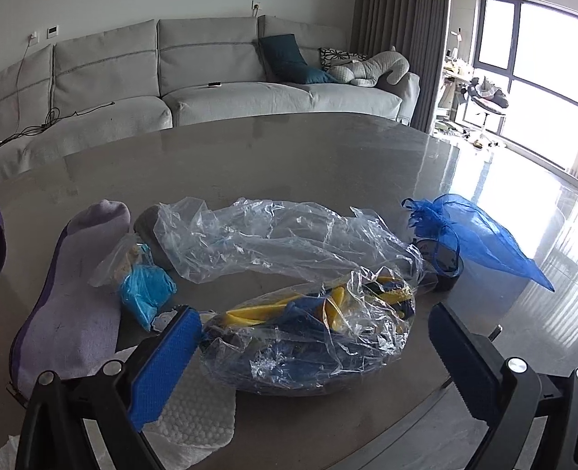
camera-to-point (505, 104) distance: 225cm
point (505, 104)–point (285, 313) distance: 365cm
depth of point (317, 141): 50cm
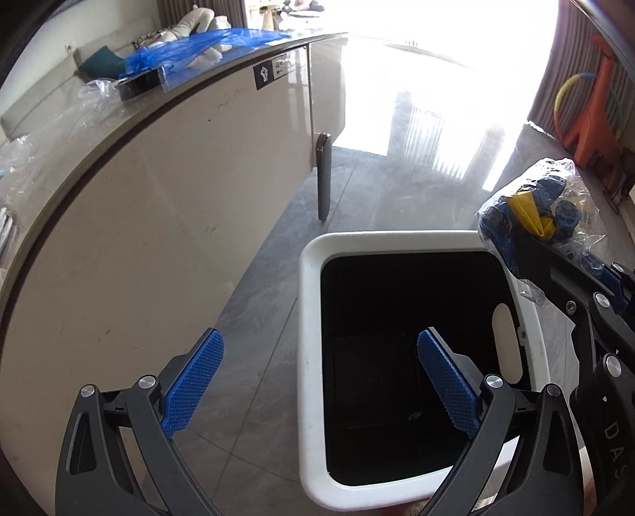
camera-to-point (156, 189) distance: 15cm
point (292, 80)–point (510, 285) distance: 34cm
depth of point (316, 133): 39cm
